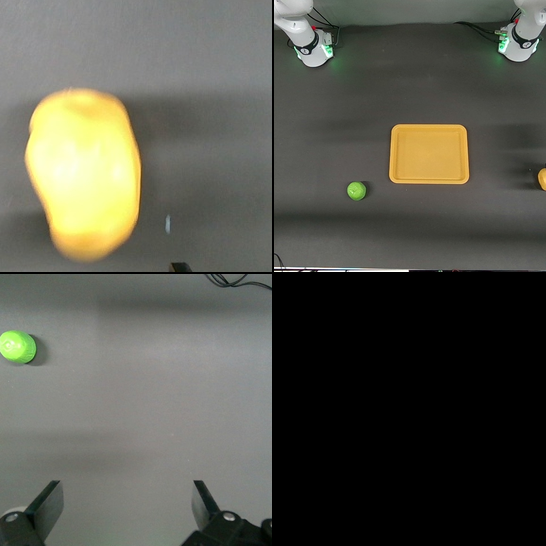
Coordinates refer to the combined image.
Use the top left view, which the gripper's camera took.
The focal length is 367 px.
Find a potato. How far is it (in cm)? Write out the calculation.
Position in the image: (83, 172)
Opposite edges: (34, 190), (139, 156)
Apparent size = √((139 − 34)² + (190 − 156)²) = 110 px
Actual size ≈ 6.1 cm
Depth = focal length × actual size / apparent size = 367 × 6.1 / 110 = 20.4 cm
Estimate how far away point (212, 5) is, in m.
0.216
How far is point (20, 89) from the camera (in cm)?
22.7
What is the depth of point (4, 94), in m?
0.227
